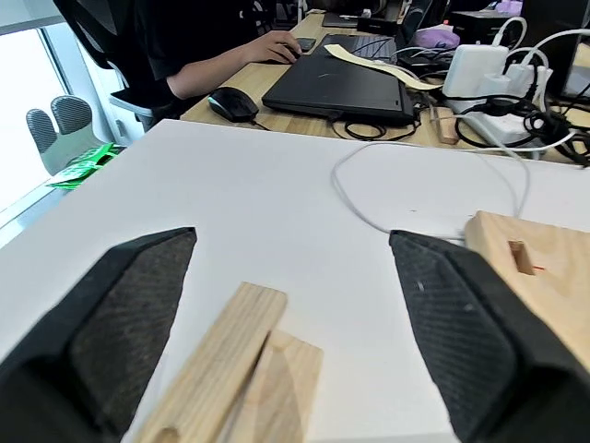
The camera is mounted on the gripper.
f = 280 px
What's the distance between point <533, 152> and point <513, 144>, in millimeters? 35mm.
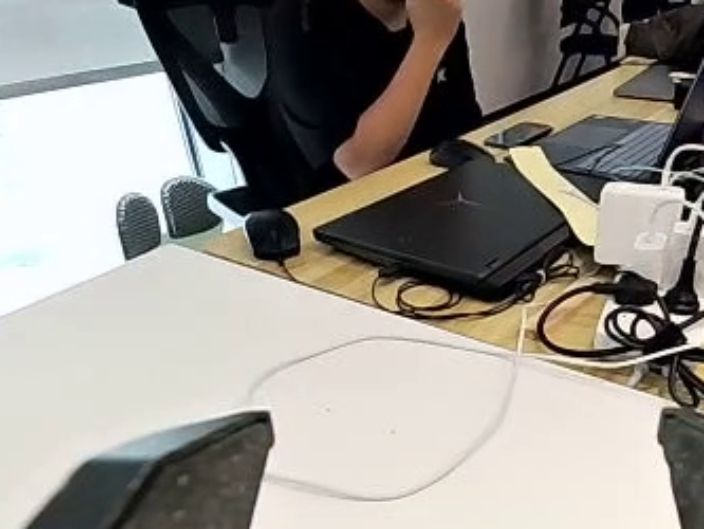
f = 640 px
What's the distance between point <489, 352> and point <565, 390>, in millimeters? 71mm.
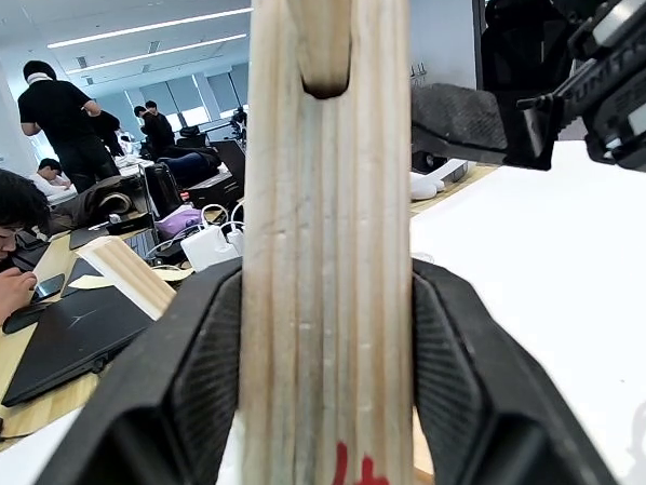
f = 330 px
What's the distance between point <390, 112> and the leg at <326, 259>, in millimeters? 39mm.
